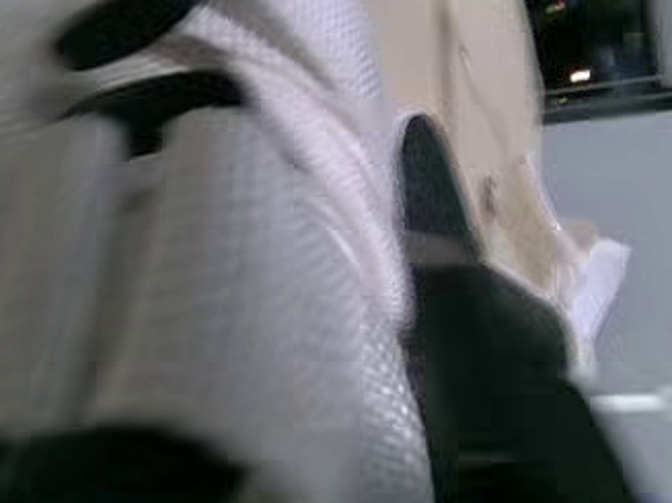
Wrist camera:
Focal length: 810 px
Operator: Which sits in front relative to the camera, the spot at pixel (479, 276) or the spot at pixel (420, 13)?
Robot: spot at pixel (479, 276)
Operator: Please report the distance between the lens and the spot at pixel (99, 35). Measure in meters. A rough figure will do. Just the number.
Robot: 0.07
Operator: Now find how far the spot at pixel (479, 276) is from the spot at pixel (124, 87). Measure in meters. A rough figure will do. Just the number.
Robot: 0.04
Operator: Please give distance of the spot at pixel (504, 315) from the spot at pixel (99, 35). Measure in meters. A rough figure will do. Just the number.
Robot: 0.04
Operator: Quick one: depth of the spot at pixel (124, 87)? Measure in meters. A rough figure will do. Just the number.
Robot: 0.07
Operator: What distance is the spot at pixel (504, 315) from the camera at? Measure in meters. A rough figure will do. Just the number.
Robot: 0.07
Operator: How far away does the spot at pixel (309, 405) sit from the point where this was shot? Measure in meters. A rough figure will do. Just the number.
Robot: 0.06
